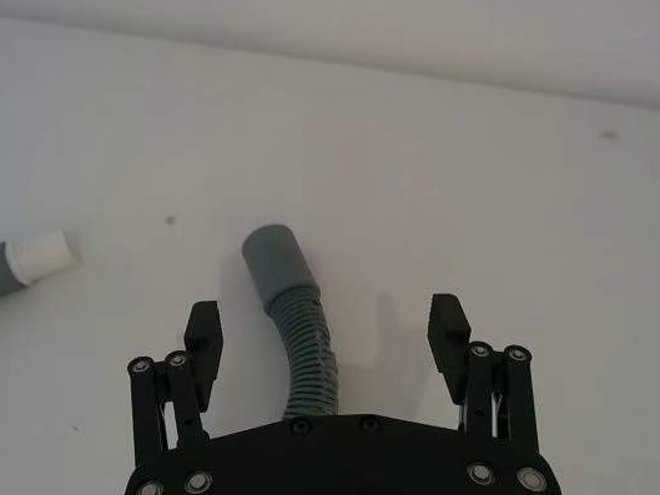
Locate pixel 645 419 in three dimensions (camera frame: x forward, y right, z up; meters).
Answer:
(0.207, 0.131, -0.072)

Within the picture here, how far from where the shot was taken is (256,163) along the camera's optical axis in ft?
1.05

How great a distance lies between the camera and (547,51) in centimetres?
33.2

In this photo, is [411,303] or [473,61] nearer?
[411,303]

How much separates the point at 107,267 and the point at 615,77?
34.4cm

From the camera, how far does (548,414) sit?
20.8 cm

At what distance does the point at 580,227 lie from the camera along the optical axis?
0.28 meters

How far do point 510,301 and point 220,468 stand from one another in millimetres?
181

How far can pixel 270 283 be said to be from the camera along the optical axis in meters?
0.21

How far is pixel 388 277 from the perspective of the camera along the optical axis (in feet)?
0.84

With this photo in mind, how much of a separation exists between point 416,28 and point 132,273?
0.814 feet

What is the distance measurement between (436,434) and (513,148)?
0.25 meters

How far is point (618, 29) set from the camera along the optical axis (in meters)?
0.31

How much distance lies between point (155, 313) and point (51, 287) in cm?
6.5

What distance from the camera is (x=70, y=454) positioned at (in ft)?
0.67

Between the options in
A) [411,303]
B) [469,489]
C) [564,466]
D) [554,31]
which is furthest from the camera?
[554,31]

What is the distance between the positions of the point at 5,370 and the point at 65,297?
46 millimetres

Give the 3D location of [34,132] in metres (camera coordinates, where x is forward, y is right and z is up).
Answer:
(0.341, -0.212, 0.083)

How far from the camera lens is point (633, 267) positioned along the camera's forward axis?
0.843ft

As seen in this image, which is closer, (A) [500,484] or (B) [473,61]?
(A) [500,484]

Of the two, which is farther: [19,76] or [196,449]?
[19,76]

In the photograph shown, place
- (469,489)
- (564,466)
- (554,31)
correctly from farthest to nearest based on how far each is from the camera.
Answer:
(554,31), (564,466), (469,489)

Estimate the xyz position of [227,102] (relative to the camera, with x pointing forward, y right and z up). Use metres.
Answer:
(0.351, -0.074, 0.104)
